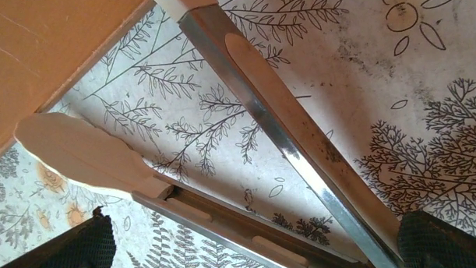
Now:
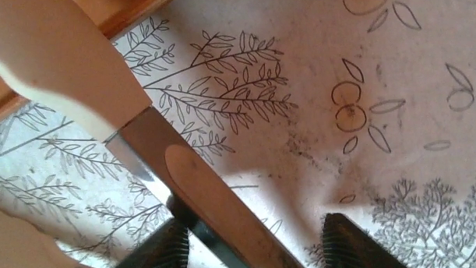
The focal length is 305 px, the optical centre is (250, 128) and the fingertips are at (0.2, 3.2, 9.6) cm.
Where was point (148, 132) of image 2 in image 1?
[213, 19]
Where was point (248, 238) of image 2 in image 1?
[293, 116]
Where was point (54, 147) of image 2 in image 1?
[145, 72]
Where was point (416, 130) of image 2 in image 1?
[474, 22]
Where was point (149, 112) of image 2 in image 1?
[214, 7]
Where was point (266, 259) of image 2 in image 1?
[308, 137]
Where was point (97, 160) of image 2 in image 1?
[176, 81]
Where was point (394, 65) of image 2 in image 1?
out of view
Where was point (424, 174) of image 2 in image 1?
out of view
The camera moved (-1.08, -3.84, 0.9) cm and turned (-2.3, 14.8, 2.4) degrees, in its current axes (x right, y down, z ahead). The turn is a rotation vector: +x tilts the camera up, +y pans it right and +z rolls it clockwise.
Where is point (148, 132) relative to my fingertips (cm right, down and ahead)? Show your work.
Match in image 1: (213, 19)
Lens distortion: small
With the camera's turn undone = (213, 19) rotated by (2.3, -14.8, -2.4) degrees = (122, 0)
Parallax in y = 0 − 132 = -132 px
Pixels from centre = 0 − 128 = -128 px
Depth = (focal length × move down − pixels from centre × move ahead) ÷ parallax = (305 × (-3.84) − (-128) × 0.9) ÷ (-132) = (-1171.2 − (-115.2)) ÷ (-132) = -1056 ÷ (-132) = 8.0 cm
Right of the camera = (x − centre x) × depth ÷ focal length = (148 − 250) × 8.0 ÷ 305 = -2.7 cm
Down from the camera = (y − centre y) × depth ÷ focal length = (132 − 128) × 8.0 ÷ 305 = 0.1 cm
From the fingertips = (right, down, depth) − fingertips = (-2.7, 0.1, 8.0) − (0.2, 3.2, 9.6) = (-2.9, -3.1, -1.6) cm
Is that point where the fingertips would close? no
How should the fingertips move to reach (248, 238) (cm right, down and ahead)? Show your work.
Match in image 1: (293, 116)
Lens distortion: small
With the camera's turn undone = (293, 116) rotated by (2.3, -14.8, -2.4) degrees = (213, 104)
Parallax in y = 104 − 238 = -134 px
Pixels from centre = 104 − 128 = -24 px
Depth = (focal length × move down − pixels from centre × move ahead) ÷ parallax = (305 × (-3.84) − (-24) × 0.9) ÷ (-134) = (-1171.2 − (-21.6)) ÷ (-134) = -1149.6 ÷ (-134) = 8.6 cm
Right of the camera = (x − centre x) × depth ÷ focal length = (248 − 250) × 8.6 ÷ 305 = -0.1 cm
Down from the camera = (y − centre y) × depth ÷ focal length = (238 − 128) × 8.6 ÷ 305 = 3.1 cm
From the fingertips = (right, down, depth) − fingertips = (-0.1, 3.1, 8.6) − (0.2, 3.2, 9.6) = (-0.3, -0.1, -1.0) cm
Is that point where the fingertips would close? yes
